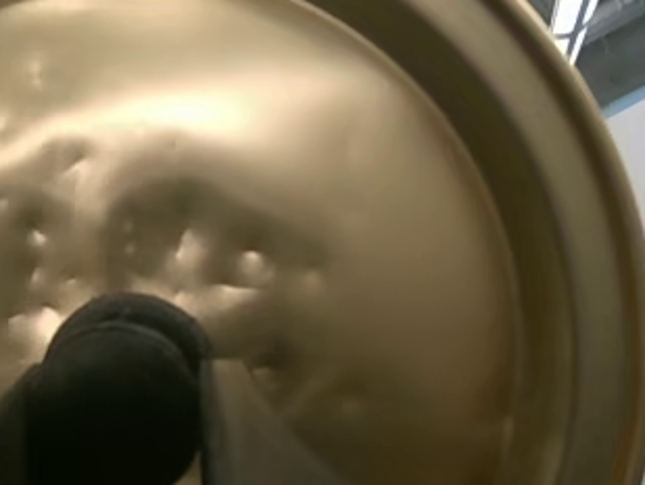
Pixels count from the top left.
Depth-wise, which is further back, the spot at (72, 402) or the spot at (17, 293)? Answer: spot at (17, 293)
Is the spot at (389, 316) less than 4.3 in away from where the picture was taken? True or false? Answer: false
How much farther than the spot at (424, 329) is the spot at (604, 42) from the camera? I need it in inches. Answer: 199.6
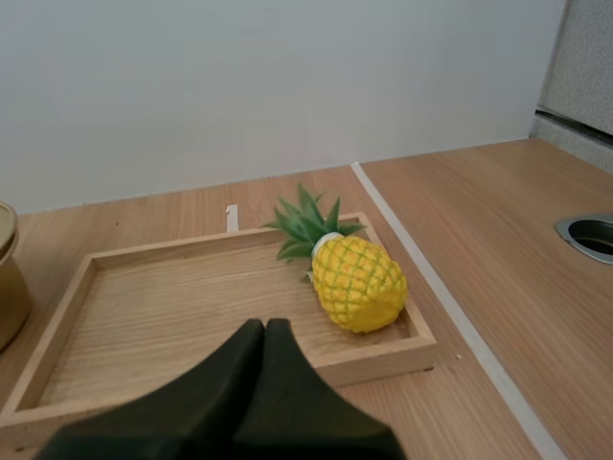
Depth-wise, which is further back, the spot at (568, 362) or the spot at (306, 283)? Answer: spot at (306, 283)
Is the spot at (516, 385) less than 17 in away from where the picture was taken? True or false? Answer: true
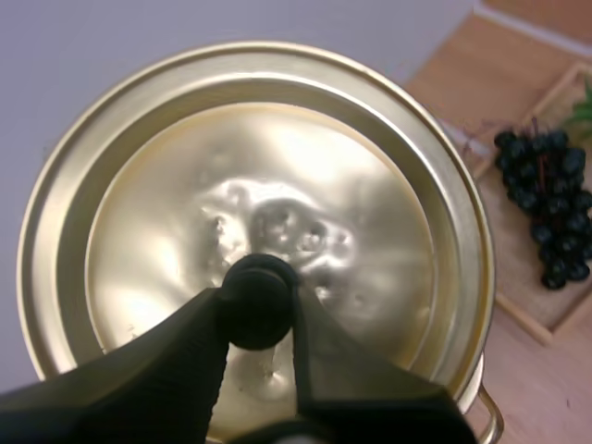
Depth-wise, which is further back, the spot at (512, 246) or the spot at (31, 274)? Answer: spot at (512, 246)
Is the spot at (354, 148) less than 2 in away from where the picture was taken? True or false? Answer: false
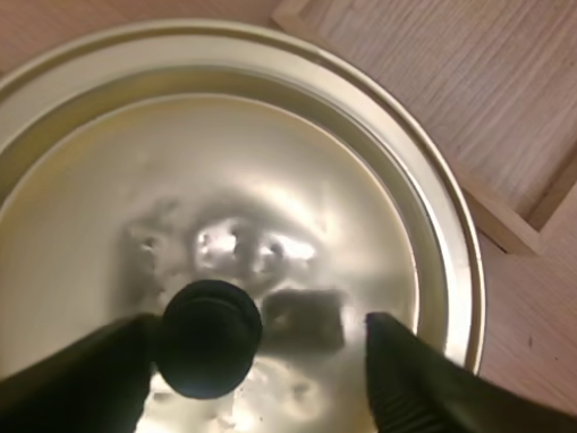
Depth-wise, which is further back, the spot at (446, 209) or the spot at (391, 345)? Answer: spot at (446, 209)
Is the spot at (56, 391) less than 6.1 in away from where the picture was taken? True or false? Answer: true
